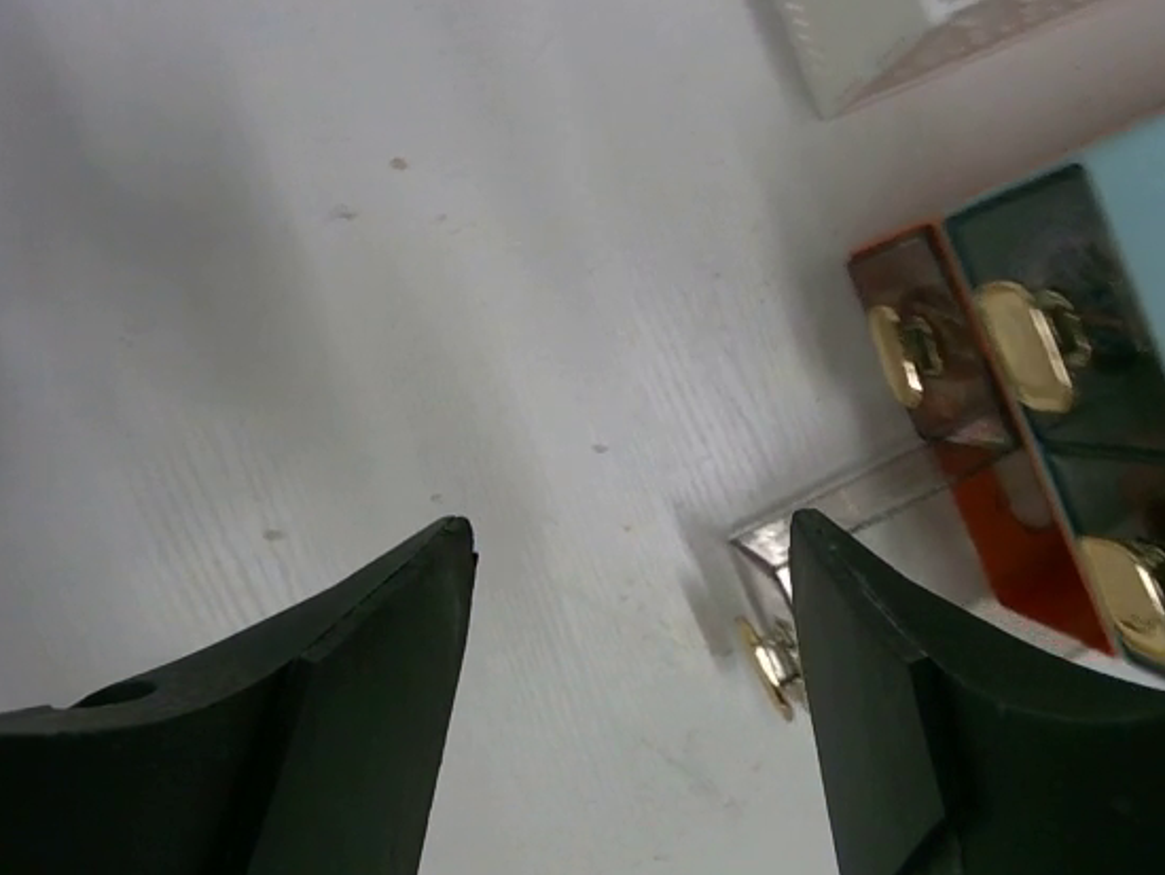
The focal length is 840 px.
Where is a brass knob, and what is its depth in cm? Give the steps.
Location: (1034, 329)
Endpoints: (1015, 281), (1068, 409)
Apparent span = sqrt((1068 - 1015)^2 + (409 - 281)^2) = 139 px
True span ≈ 3.7 cm
Distance = focal length * true span / apparent span = 840 * 3.7 / 139 = 22.4 cm
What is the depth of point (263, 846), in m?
0.07
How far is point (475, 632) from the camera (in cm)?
31.7
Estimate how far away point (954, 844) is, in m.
0.07
